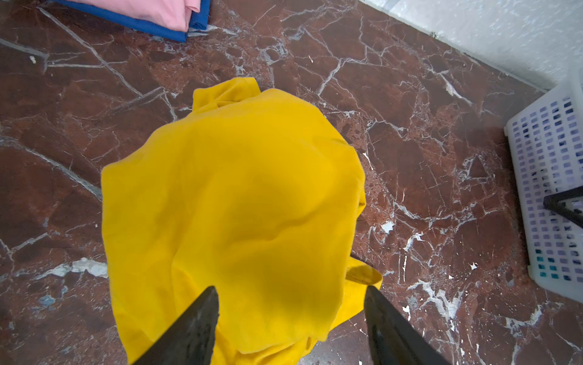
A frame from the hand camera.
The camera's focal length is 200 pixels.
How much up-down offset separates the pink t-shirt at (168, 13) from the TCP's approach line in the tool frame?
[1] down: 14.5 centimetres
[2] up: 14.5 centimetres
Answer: 2
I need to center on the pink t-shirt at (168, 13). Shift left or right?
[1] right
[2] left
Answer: 2
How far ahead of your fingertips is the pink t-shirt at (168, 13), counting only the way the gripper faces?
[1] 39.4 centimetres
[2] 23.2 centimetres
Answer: 2
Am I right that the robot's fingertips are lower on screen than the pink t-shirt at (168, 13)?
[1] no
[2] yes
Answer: 2
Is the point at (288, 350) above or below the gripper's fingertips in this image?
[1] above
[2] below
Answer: 2
